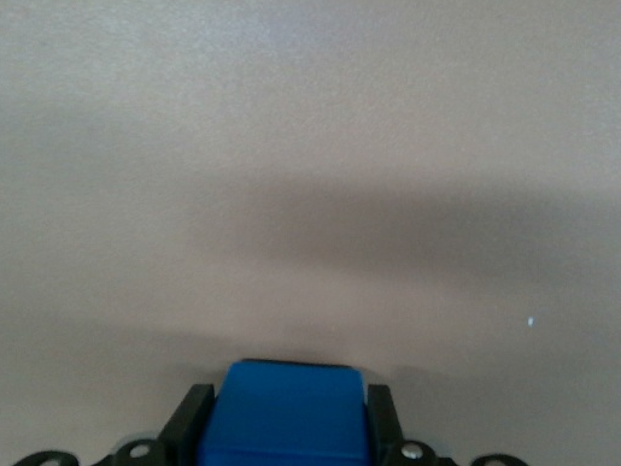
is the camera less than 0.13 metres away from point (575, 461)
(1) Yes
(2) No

(2) No

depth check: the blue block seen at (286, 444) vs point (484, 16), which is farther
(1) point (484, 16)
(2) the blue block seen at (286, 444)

(1) point (484, 16)

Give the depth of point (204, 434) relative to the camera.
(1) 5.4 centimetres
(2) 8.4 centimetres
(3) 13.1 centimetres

(3) 13.1 centimetres

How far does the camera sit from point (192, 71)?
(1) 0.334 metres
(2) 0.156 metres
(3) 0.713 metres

(2) 0.156 metres

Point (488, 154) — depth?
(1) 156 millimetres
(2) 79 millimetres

(1) 156 millimetres

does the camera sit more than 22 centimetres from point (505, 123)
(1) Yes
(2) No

(2) No

